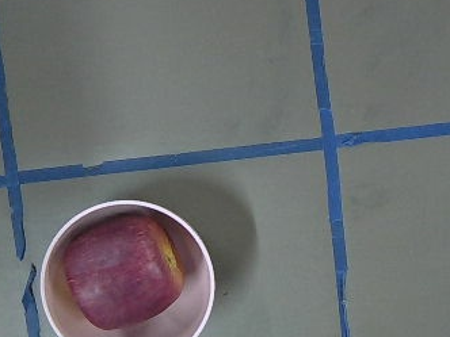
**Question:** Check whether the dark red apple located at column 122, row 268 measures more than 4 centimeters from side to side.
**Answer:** yes

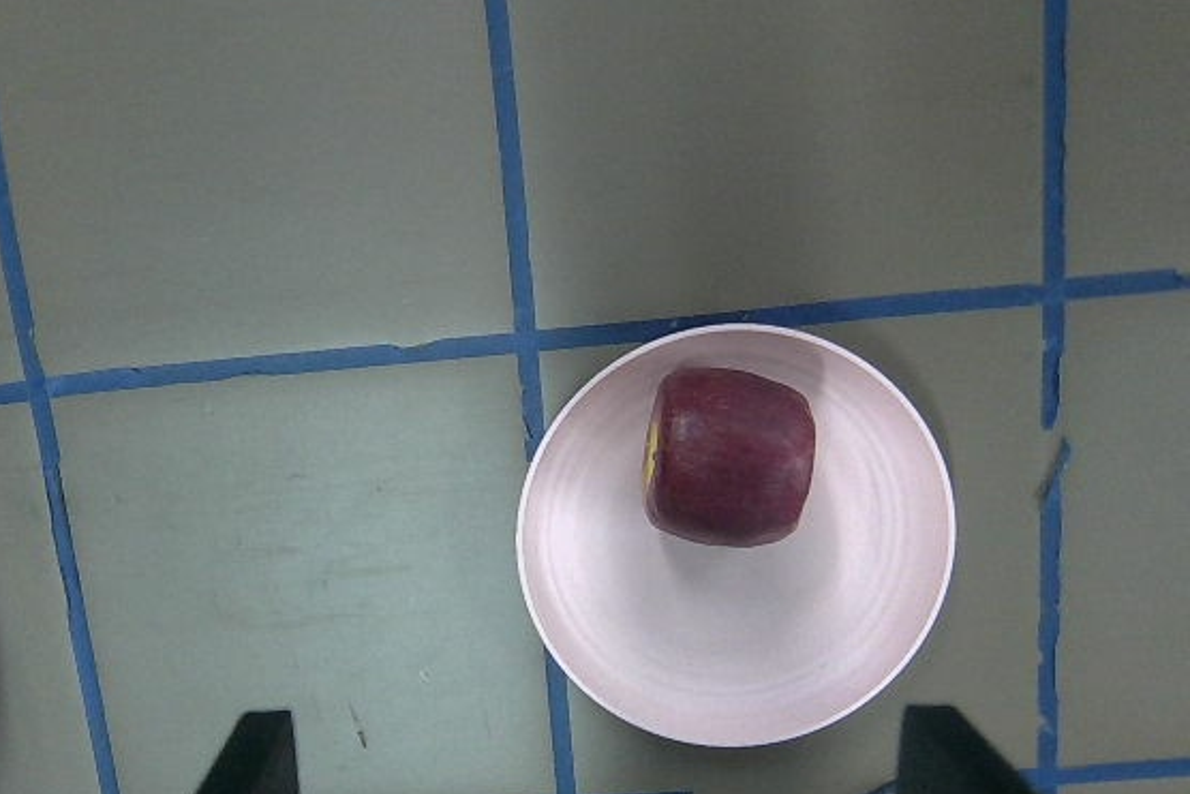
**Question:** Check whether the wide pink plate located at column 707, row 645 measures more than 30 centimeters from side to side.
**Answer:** no

